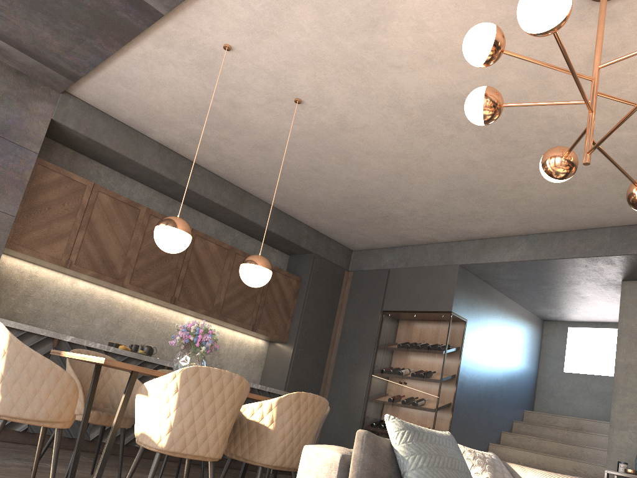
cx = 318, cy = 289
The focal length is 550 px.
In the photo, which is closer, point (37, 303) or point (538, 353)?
point (37, 303)

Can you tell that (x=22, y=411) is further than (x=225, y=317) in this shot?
No

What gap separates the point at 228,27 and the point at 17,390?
102 inches

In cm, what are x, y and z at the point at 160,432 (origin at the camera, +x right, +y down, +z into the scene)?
(-77, 70, 267)

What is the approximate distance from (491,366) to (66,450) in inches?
190

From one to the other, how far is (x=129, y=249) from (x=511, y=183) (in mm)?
3692

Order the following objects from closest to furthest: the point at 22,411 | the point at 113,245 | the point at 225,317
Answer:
the point at 22,411 < the point at 113,245 < the point at 225,317

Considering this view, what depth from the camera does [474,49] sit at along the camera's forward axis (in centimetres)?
248

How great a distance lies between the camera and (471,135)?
429cm

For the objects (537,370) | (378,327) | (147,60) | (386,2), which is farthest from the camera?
(537,370)

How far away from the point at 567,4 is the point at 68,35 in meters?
3.53

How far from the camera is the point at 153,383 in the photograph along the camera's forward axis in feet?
8.99

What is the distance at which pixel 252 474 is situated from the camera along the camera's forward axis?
19.5 ft

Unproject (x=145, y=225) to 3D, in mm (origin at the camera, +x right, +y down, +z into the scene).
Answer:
(-1773, -652, 5621)

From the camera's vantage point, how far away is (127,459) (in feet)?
16.6

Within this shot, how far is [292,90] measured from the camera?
4202mm

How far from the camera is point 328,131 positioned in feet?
15.4

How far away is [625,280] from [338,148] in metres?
3.34

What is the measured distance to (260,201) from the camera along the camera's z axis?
6511mm

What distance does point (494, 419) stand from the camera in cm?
687

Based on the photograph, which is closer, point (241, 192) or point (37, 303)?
point (37, 303)

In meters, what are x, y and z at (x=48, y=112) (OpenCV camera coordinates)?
(-2.39, -1.56, 4.85)

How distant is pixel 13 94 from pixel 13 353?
3.01 metres
